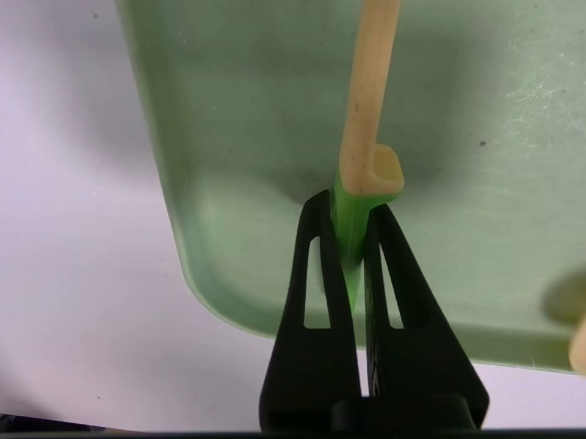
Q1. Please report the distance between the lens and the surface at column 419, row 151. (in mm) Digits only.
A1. 102

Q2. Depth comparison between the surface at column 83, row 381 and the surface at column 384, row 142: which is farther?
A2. surface at column 83, row 381

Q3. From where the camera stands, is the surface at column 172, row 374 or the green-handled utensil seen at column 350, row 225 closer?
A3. green-handled utensil seen at column 350, row 225

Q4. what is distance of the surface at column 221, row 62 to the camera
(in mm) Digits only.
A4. 95

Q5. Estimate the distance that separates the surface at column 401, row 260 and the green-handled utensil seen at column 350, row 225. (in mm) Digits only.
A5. 17

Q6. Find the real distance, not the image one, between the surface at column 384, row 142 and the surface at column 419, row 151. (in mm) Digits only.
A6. 10

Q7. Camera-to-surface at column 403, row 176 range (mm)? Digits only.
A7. 108

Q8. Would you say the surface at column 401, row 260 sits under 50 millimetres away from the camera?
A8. Nope.

